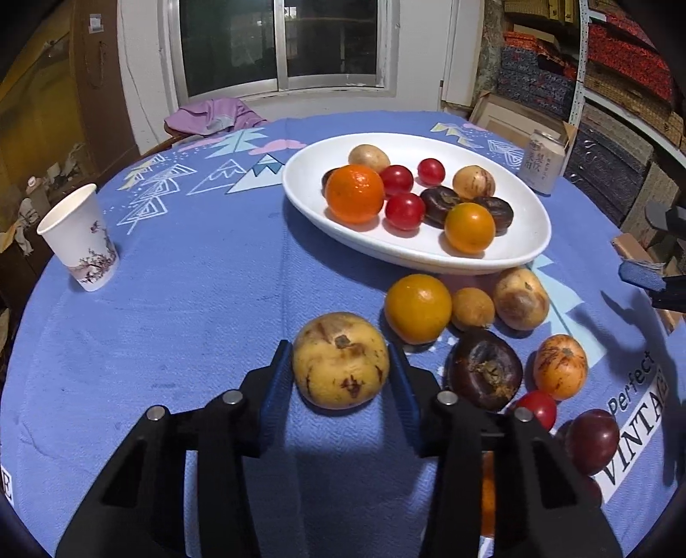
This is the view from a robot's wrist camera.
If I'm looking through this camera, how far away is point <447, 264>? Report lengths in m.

0.138 m.

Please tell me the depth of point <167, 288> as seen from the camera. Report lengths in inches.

6.8 in.

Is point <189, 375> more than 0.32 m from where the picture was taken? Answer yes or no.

No.

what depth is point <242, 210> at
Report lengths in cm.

24.0 cm.

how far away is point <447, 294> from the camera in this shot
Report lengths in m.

0.131 m.

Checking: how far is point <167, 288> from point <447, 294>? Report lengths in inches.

7.7 in.

